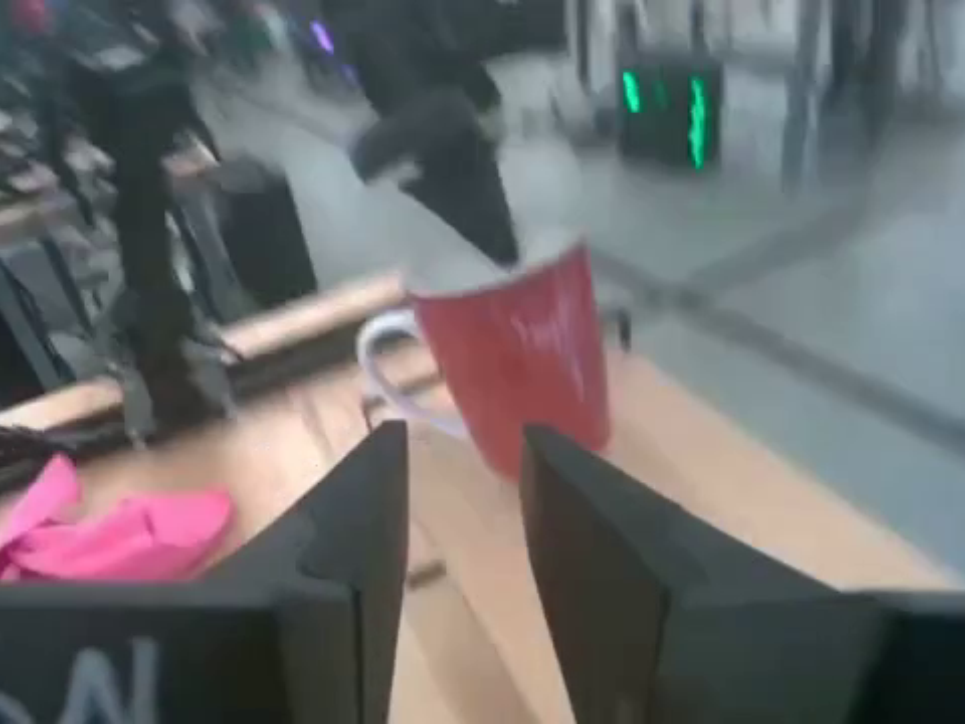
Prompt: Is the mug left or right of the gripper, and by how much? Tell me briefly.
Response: Approximately 4.0 centimetres to the right.

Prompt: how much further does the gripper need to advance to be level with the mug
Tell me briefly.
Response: 20.7 centimetres.

